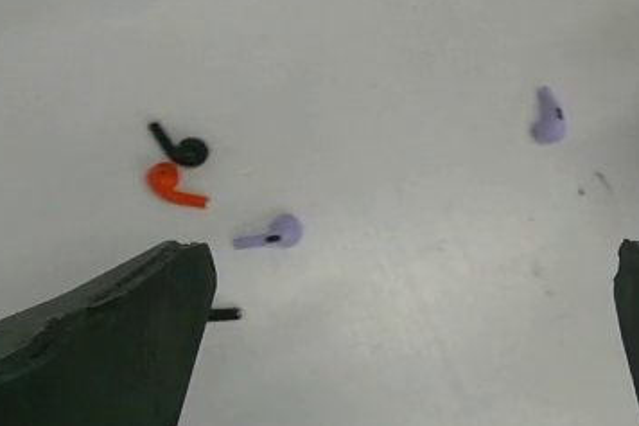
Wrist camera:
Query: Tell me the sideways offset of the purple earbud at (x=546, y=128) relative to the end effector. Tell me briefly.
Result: That's 7.6 centimeters to the right.
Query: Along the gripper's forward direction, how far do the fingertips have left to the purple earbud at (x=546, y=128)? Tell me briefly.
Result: About 19.0 centimeters along the axis.
